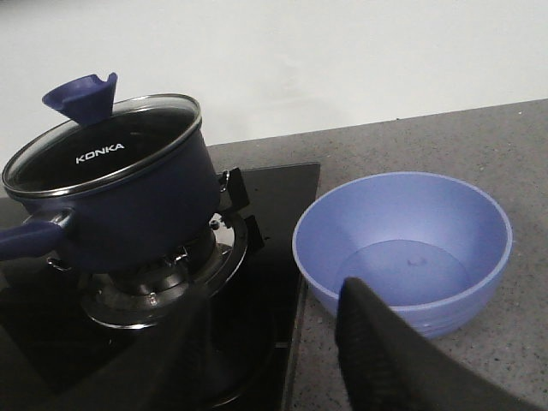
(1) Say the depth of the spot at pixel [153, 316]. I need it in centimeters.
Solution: 37.2 centimeters
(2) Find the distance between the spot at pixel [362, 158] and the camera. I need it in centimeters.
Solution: 53.0 centimeters
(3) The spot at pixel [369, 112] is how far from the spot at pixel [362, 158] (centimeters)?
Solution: 11.0 centimeters
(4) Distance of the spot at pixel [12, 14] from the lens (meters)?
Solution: 0.586 meters
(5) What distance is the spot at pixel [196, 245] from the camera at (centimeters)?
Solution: 39.2 centimeters
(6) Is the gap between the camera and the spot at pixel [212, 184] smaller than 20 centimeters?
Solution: no
